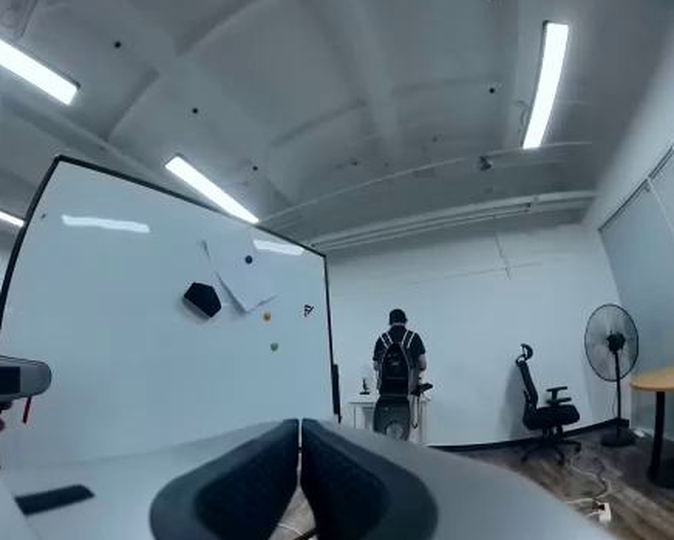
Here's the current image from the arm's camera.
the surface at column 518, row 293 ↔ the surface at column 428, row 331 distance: 129 centimetres
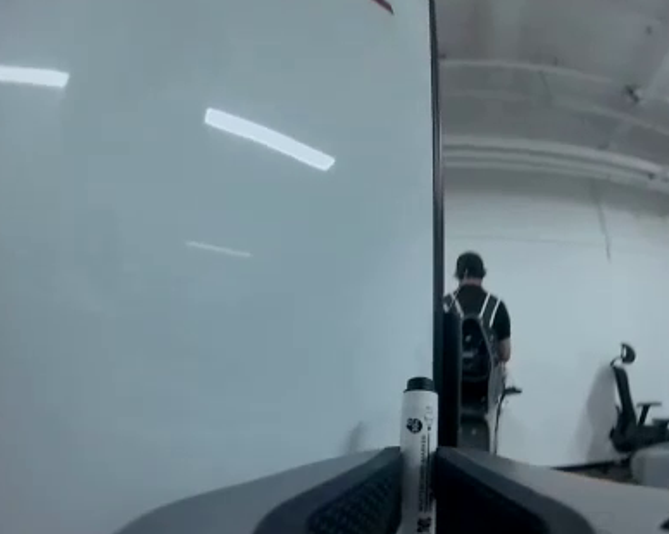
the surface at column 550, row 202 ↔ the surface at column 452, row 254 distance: 122 centimetres
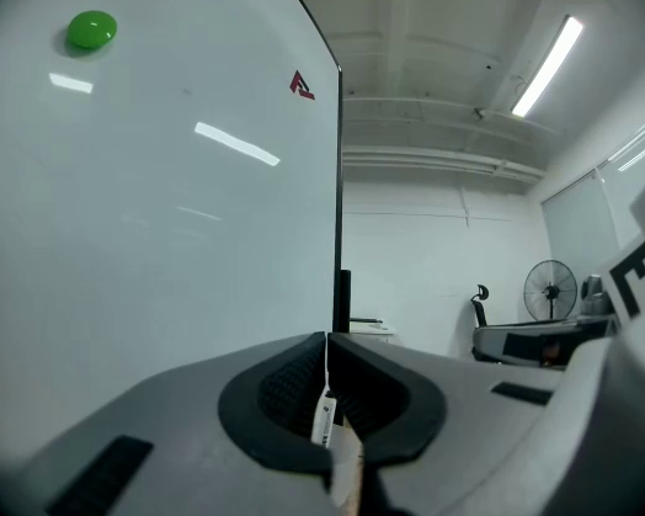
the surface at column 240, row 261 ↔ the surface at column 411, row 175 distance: 310 centimetres
